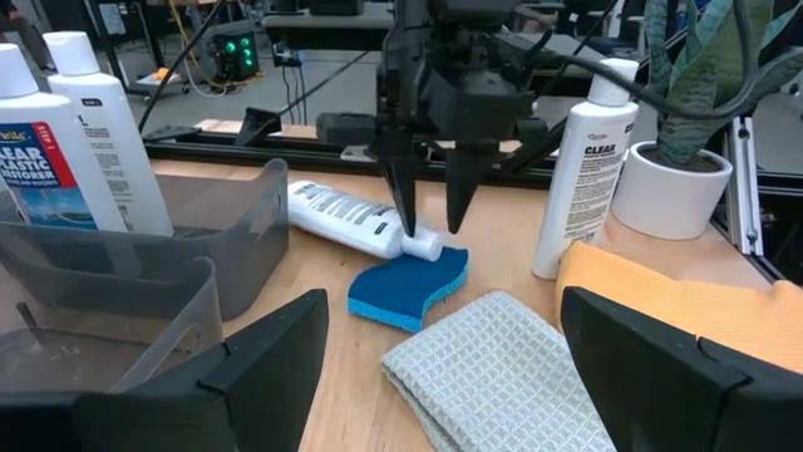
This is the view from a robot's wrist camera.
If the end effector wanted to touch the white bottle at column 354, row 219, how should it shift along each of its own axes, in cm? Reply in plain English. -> In the gripper's frame, the offset from the fingertips to the white bottle at column 354, row 219 is 6 cm to the left, 6 cm down and 25 cm forward.
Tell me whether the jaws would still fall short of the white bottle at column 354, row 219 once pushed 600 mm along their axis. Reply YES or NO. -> NO
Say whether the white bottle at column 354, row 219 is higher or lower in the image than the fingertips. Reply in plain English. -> In the image, the white bottle at column 354, row 219 appears higher than the fingertips.
